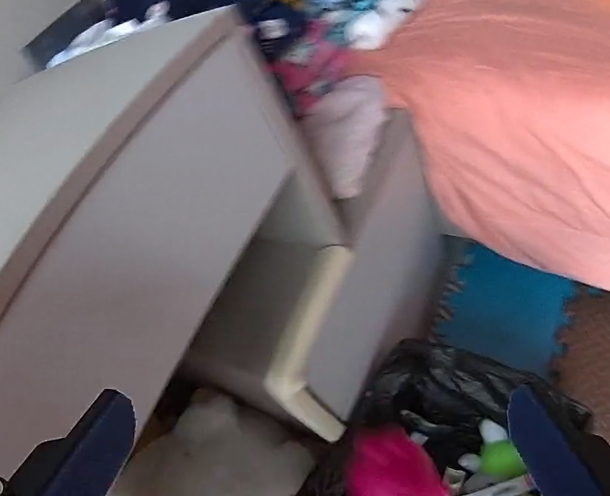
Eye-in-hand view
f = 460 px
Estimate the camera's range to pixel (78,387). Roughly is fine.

272 mm.

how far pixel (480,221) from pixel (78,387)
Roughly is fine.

695 mm.

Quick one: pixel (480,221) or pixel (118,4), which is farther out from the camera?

Pixel (480,221).

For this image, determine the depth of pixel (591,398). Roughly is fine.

671 mm.

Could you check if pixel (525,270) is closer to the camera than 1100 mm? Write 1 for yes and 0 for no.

1

